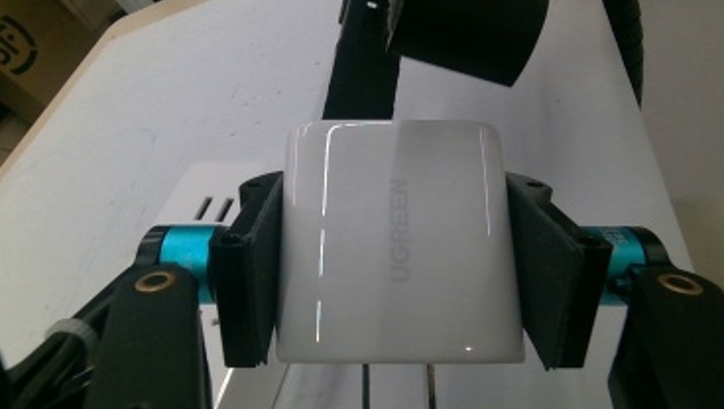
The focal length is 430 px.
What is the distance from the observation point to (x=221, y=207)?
197 millimetres

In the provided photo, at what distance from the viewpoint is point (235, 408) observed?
0.481ft

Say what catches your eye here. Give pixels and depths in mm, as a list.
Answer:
- power strip (209, 201): 204 mm
- charger (398, 246): 77 mm

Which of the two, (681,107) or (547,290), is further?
(681,107)

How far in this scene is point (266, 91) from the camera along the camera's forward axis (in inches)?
11.82

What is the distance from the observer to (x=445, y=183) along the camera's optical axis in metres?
0.080

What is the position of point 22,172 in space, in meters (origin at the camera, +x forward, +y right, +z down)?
(0.391, -0.319, -0.031)

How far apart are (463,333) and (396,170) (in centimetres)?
3.1

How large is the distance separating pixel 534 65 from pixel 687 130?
828 mm

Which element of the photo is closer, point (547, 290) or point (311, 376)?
point (547, 290)

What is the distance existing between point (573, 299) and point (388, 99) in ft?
0.321

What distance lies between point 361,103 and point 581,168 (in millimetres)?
94

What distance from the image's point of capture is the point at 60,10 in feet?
7.574

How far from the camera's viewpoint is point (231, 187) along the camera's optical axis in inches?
7.97

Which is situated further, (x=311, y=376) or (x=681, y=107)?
(x=681, y=107)

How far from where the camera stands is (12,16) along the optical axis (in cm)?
210.0

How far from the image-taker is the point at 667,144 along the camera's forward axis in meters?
0.832

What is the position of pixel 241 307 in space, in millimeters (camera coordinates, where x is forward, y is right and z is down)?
(65, -19, 16)
